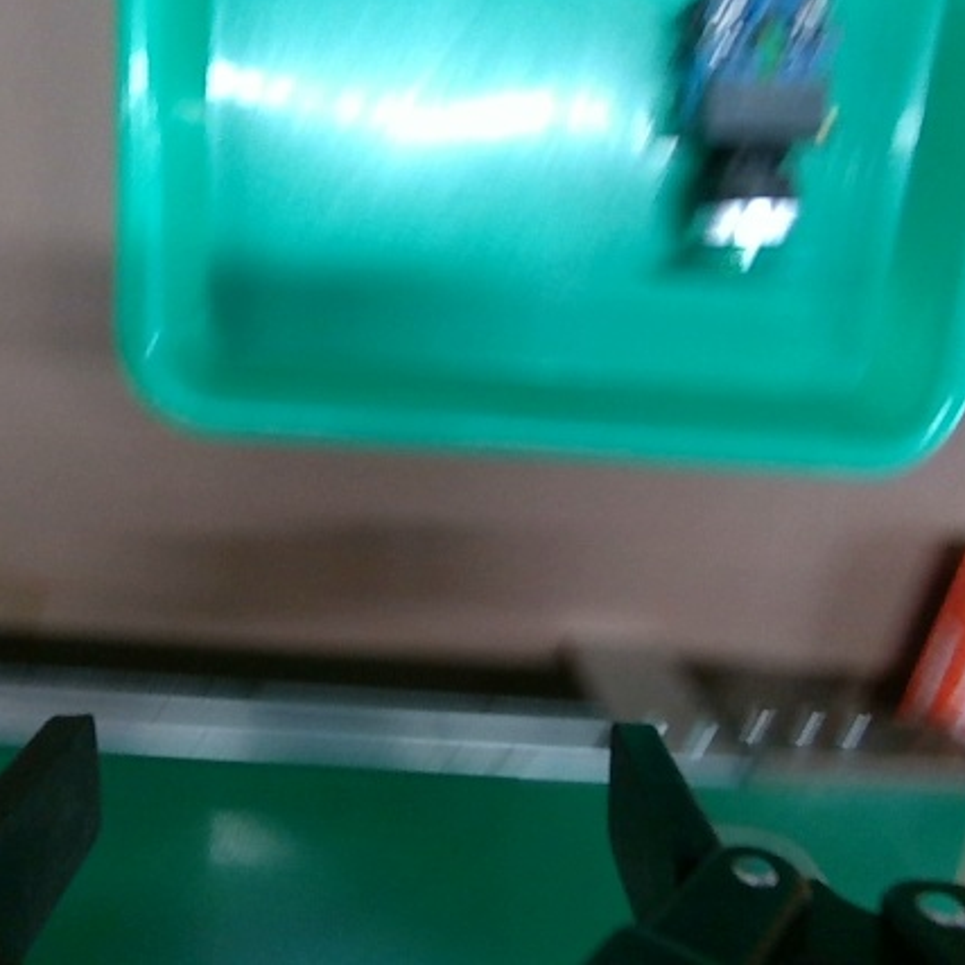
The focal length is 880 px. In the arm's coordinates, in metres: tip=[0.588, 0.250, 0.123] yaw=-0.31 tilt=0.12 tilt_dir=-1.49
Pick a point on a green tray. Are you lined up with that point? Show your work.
Green tray: at (405, 179)
Where the gripper would land: (364, 522)
Offset right in the image ≈ 0.016 m
Offset up in the image ≈ 0.108 m
Image right, in the arm's axes = (cos(yaw), sin(yaw)) = (cos(-0.31), sin(-0.31)) = (0.952, -0.305)
Image up, in the arm's axes = (-sin(yaw), cos(yaw)) = (0.305, 0.952)
Move = offset right × image right + offset up × image up = 0.016 × (0.952, -0.305) + 0.108 × (0.305, 0.952) = (0.048, 0.098) m
New position = tip + move = (0.588, 0.250) + (0.048, 0.098) = (0.636, 0.348) m
Length of the move = √(0.048² + 0.098²) = 0.109 m
Lined up (within 0.02 m)? 0.109 ≥ 0.02, so no
